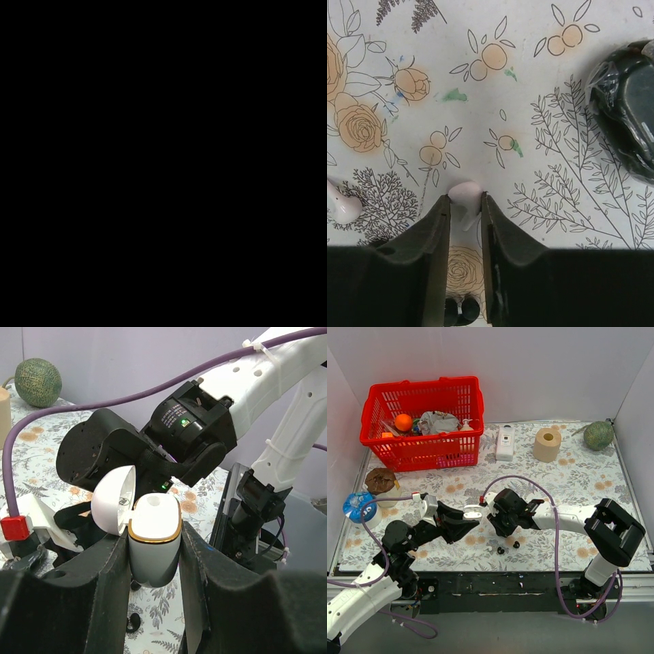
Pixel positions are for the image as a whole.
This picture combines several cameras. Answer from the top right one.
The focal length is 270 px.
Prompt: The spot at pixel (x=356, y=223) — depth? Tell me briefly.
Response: Around 16.2cm.

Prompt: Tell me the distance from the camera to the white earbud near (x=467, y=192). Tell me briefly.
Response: About 14.9cm from the camera.

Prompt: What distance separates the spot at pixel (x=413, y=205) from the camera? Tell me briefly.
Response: Roughly 15.6cm from the viewpoint.

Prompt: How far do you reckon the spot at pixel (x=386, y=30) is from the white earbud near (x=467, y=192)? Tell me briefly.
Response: Close to 9.3cm.

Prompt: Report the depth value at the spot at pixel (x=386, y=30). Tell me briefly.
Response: 12.9cm or so.

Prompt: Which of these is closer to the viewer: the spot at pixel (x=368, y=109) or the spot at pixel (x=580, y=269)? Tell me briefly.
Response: The spot at pixel (x=580, y=269), by the look of it.

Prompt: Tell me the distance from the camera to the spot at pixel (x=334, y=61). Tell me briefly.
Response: I'd estimate 13.4cm.

